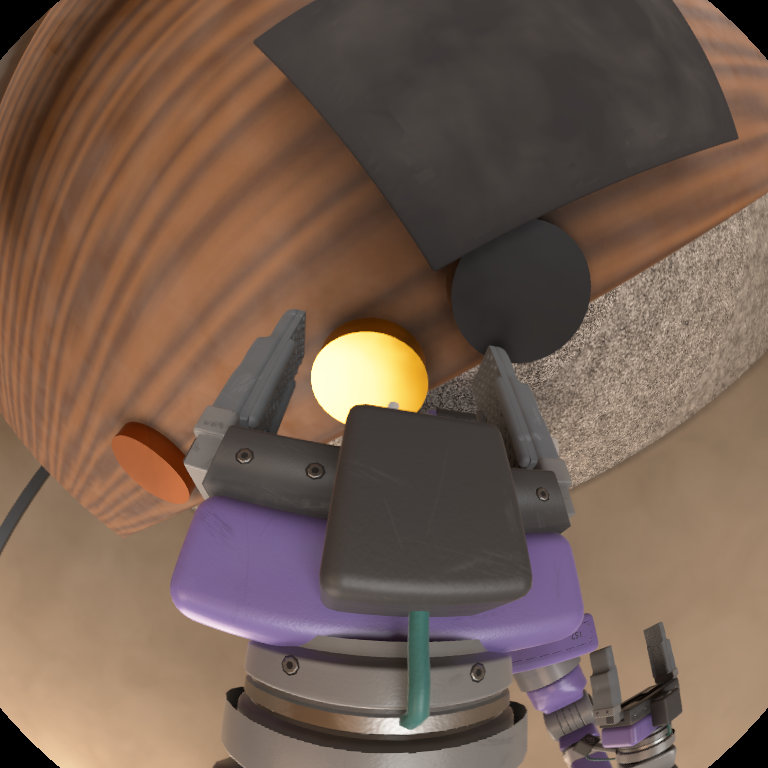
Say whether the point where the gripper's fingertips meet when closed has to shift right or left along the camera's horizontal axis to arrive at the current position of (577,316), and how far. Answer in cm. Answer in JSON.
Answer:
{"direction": "right", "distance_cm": 10.1}

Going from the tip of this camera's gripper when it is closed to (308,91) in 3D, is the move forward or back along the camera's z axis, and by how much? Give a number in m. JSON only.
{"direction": "back", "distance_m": 0.086}

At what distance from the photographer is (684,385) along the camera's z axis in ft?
3.229

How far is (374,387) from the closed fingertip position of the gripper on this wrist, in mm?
29

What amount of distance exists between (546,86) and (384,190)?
0.081m

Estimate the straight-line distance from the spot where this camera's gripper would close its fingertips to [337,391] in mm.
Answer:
45

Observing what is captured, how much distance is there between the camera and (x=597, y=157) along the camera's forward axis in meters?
0.075

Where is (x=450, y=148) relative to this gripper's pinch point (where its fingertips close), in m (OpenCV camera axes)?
(0.018, -0.066, -0.073)

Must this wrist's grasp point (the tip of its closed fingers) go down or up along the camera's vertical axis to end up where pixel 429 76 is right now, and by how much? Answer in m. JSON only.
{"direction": "up", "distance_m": 0.091}

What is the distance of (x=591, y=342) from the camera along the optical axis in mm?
920

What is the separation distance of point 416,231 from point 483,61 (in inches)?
3.06

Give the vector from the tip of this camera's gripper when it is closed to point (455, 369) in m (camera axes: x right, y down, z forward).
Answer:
(0.040, 0.009, 0.031)

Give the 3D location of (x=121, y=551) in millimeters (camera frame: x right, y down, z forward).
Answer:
(-1608, 1026, 1150)

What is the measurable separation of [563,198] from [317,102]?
3.94 inches

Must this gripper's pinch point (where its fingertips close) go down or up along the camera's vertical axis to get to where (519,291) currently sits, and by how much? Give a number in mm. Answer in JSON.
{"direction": "up", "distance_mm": 28}

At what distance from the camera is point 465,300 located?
0.142 meters

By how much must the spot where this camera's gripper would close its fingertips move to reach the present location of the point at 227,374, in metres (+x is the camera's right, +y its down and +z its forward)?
(-0.119, 0.011, 0.042)

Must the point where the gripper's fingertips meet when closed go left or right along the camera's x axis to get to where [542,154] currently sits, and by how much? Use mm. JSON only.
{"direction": "right", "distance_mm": 54}

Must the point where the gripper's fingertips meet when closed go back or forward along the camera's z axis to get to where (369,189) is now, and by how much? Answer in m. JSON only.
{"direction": "back", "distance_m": 0.026}

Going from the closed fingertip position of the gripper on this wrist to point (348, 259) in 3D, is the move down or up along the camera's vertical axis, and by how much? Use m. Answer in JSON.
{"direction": "up", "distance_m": 0.048}
